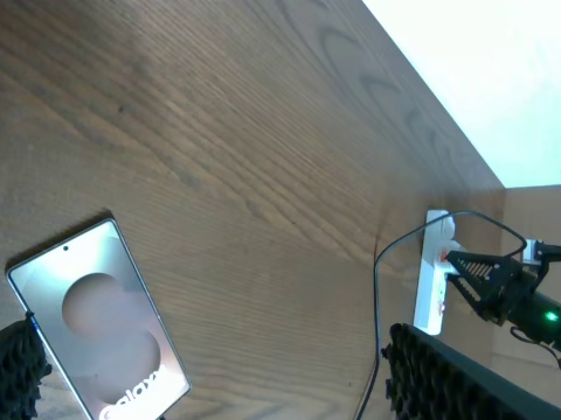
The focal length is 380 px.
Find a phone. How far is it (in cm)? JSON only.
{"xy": [78, 285], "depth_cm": 26.0}
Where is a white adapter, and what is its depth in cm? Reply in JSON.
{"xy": [440, 244], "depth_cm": 60.9}
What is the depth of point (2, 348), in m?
0.077
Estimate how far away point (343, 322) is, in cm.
48.3
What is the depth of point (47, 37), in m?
0.256
